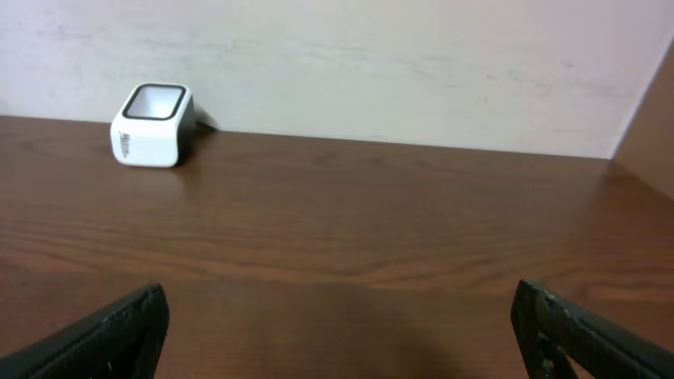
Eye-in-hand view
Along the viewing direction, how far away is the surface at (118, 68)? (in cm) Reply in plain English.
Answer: 56 cm from the camera.
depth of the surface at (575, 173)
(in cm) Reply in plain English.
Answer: Estimated at 58 cm.
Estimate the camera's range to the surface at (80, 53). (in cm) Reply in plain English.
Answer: 55 cm from the camera.
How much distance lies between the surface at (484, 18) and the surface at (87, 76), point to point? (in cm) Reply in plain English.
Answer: The distance is about 65 cm.
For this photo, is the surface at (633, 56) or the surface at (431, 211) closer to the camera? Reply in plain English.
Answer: The surface at (431, 211) is the nearer one.
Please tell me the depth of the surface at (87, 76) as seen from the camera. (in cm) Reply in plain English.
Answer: 57 cm, roughly.
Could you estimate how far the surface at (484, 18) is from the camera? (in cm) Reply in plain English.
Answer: That's 53 cm.
